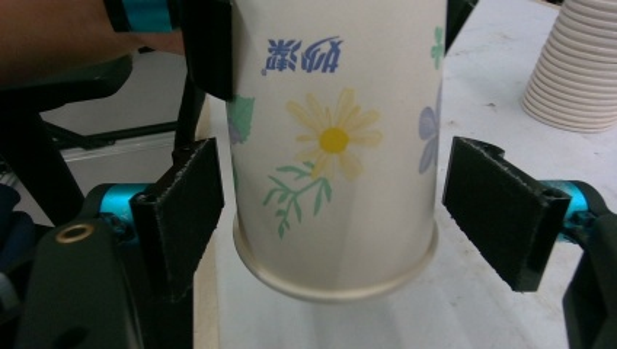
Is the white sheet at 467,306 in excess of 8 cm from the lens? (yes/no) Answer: yes
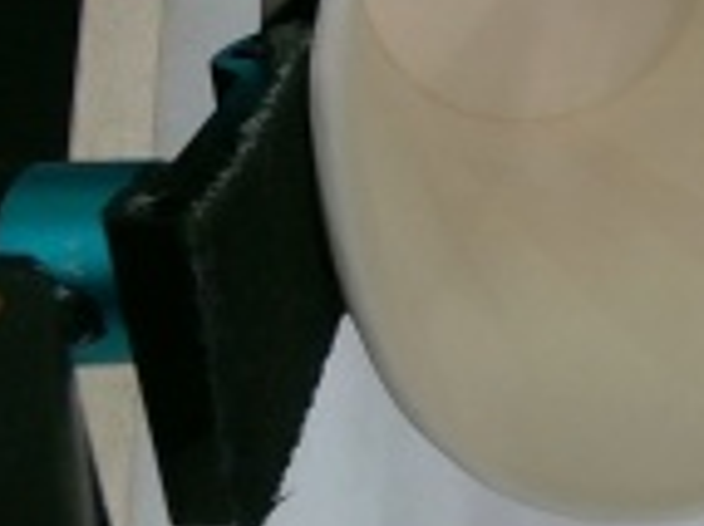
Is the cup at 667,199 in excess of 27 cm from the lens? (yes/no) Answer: no
